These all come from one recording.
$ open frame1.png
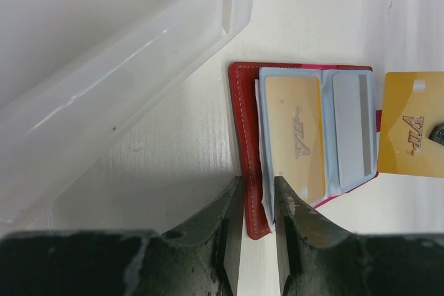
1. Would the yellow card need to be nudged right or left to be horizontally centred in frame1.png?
Left.
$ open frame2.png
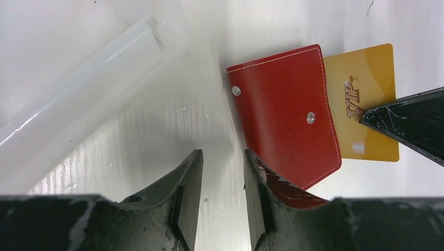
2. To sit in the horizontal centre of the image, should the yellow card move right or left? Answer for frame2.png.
Left.
